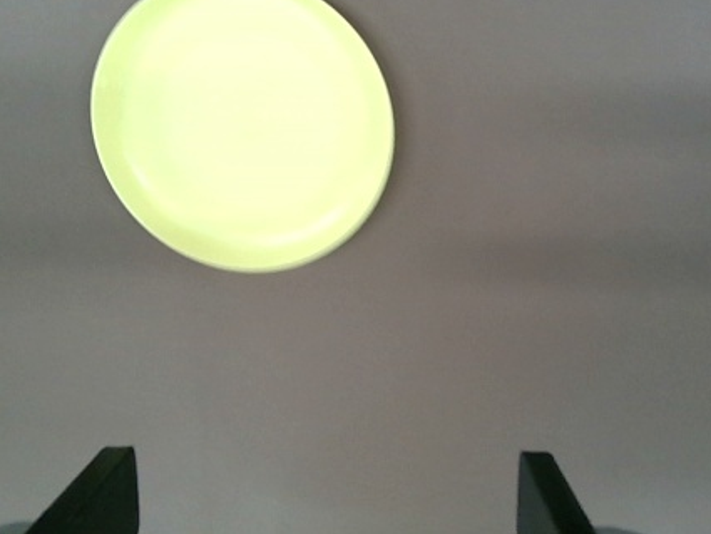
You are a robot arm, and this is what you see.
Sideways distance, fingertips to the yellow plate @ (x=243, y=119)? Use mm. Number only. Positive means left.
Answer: +71
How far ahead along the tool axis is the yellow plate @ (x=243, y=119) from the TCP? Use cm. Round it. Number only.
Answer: 26
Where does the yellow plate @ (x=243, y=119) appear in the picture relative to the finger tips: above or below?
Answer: above
